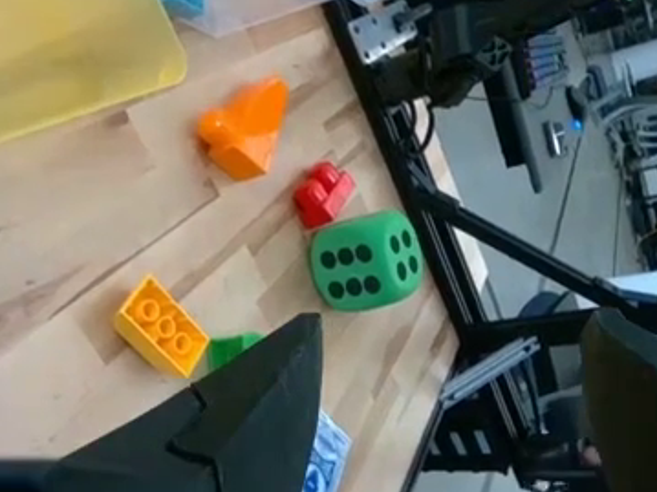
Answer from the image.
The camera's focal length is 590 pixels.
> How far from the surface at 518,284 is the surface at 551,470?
2.588 m
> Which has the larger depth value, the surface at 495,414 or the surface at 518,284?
the surface at 518,284
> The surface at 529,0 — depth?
0.563 m
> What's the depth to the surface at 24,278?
0.346 m
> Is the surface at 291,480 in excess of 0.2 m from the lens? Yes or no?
no
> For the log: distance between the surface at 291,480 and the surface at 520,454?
0.868 m
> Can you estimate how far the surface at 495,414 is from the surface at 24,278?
0.672 m
